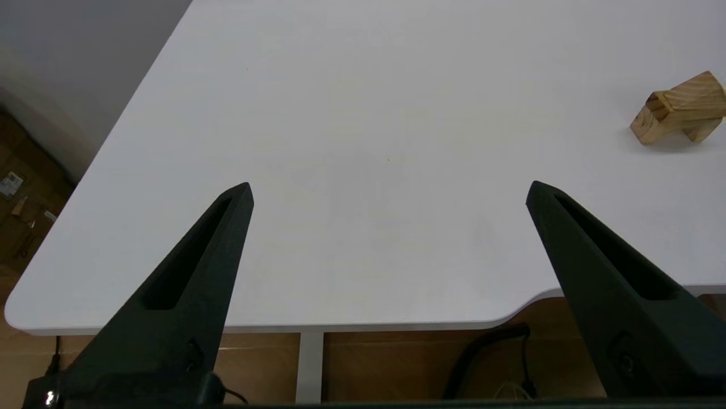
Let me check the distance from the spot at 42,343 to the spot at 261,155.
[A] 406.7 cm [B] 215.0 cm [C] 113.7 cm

C

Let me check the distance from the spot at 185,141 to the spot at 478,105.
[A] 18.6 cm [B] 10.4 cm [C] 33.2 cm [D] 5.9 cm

C

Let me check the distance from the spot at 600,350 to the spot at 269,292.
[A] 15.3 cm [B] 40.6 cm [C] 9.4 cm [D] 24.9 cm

D

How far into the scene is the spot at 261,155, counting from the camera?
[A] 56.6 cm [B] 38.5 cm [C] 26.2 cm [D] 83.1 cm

B

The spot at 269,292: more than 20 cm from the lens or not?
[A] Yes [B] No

A

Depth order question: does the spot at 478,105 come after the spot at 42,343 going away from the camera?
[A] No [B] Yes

A

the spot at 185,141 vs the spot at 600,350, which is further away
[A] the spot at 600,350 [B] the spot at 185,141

B

